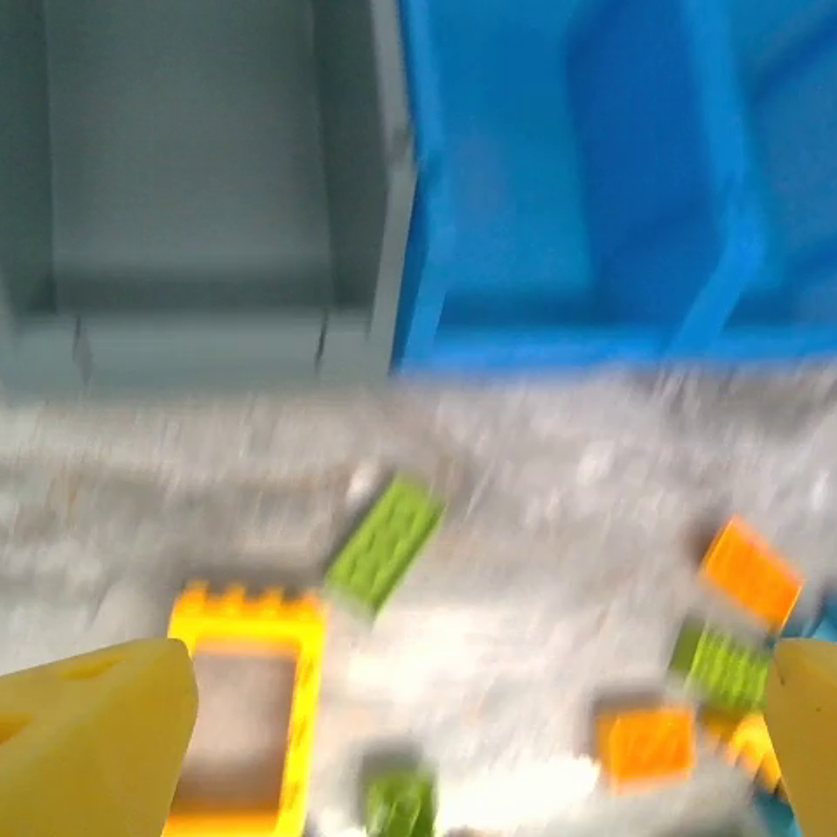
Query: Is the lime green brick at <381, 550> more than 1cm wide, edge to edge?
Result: yes
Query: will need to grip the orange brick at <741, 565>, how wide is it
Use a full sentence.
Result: Measured across, the orange brick at <741, 565> comes to 3.8cm.
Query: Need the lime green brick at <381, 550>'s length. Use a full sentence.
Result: From one end to the other, the lime green brick at <381, 550> is roughly 6.5cm.
